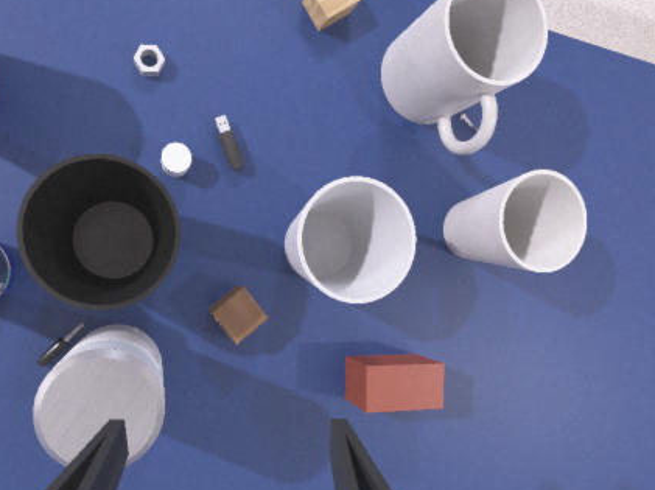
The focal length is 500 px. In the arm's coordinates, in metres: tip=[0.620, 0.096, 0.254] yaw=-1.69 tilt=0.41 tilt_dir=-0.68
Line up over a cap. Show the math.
Cap: pixel (176, 159)
Where the gripper would land: (178, 319)
Gap right in the image ≈ 0.000 m
Gap up in the image ≈ 0.120 m
Image right, in the arm's axes = (cos(yaw), sin(yaw)) = (cos(-1.69), sin(-1.69)) = (-0.119, -0.993)
Image up, in the arm's axes = (-sin(yaw), cos(yaw)) = (0.993, -0.119)
Move = gap right × image right + gap up × image up = 0.000 × (-0.119, -0.993) + 0.120 × (0.993, -0.119) = (0.119, -0.014) m
New position = tip + move = (0.620, 0.096) + (0.119, -0.014) = (0.739, 0.082) m
Length of the move = √(0.119² + (-0.014)²) = 0.120 m
Lined up to begin with (within 0.02 m)? 0.120 ≥ 0.02, so no
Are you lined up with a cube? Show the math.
Cube: pixel (238, 313)
Where the gripper would land: (178, 319)
Gap right in the image ≈ 0.042 m
Gap up in the image ≈ 0.007 m
Image right, in the arm's axes = (cos(yaw), sin(yaw)) = (cos(-1.69), sin(-1.69)) = (-0.119, -0.993)
Image up, in the arm's axes = (-sin(yaw), cos(yaw)) = (0.993, -0.119)
Move = gap right × image right + gap up × image up = 0.042 × (-0.119, -0.993) + 0.007 × (0.993, -0.119) = (0.002, -0.043) m
New position = tip + move = (0.620, 0.096) + (0.002, -0.043) = (0.622, 0.053) m
Length of the move = √(0.002² + (-0.043)²) = 0.043 m
Lined up (within 0.02 m)? 0.043 ≥ 0.02, so no
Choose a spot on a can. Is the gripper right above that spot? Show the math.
Can: pixel (101, 394)
Where the gripper would land: (178, 319)
Gap right in the image ≈ -0.044 m
Gap up in the image ≈ -0.024 m
Image right, in the arm's axes = (cos(yaw), sin(yaw)) = (cos(-1.69), sin(-1.69)) = (-0.119, -0.993)
Image up, in the arm's axes = (-sin(yaw), cos(yaw)) = (0.993, -0.119)
Move = gap right × image right + gap up × image up = -0.044 × (-0.119, -0.993) + (-0.024) × (0.993, -0.119) = (-0.019, 0.047) m
New position = tip + move = (0.620, 0.096) + (-0.019, 0.047) = (0.601, 0.143) m
Length of the move = √((-0.019)² + 0.047²) = 0.051 m
Lined up (within 0.02 m)? 0.051 ≥ 0.02, so no
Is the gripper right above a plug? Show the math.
Plug: pixel (58, 346)
Where the gripper would land: (178, 319)
Gap right in the image ≈ -0.085 m
Gap up in the image ≈ -0.015 m
Image right, in the arm's axes = (cos(yaw), sin(yaw)) = (cos(-1.69), sin(-1.69)) = (-0.119, -0.993)
Image up, in the arm's axes = (-sin(yaw), cos(yaw)) = (0.993, -0.119)
Move = gap right × image right + gap up × image up = -0.085 × (-0.119, -0.993) + (-0.015) × (0.993, -0.119) = (-0.005, 0.086) m
New position = tip + move = (0.620, 0.096) + (-0.005, 0.086) = (0.615, 0.182) m
Length of the move = √((-0.005)² + 0.086²) = 0.086 m
Lined up (within 0.02 m)? 0.086 ≥ 0.02, so no
